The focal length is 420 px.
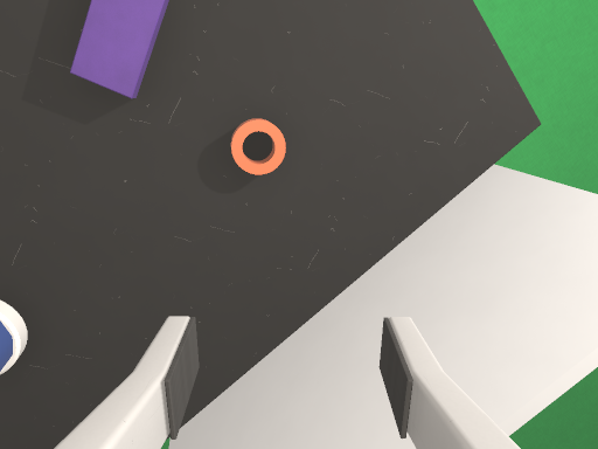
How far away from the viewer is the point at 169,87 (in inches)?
15.71

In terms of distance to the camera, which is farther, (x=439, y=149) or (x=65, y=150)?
(x=439, y=149)

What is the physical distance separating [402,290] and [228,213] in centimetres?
30.6

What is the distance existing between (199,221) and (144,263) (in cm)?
7.4

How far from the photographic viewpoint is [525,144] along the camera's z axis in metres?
1.249

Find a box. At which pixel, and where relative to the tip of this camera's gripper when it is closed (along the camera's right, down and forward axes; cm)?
(118, 42), offset (-15.0, -19.5, 21.4)

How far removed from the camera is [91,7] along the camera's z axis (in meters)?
0.348

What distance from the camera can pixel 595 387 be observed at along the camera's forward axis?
1.627 meters

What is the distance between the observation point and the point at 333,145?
0.445 m

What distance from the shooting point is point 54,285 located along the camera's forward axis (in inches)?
17.24

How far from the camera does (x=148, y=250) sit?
444 millimetres

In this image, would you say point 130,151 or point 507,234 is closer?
point 130,151

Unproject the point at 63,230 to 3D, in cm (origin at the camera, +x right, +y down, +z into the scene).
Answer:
(-23.5, 0.6, 42.2)

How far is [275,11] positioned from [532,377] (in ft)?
1.385

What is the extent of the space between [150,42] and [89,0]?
65mm

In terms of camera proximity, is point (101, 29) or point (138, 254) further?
point (138, 254)

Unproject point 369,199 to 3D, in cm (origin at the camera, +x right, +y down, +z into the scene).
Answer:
(7.9, -2.8, 47.2)

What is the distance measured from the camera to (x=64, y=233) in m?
0.423
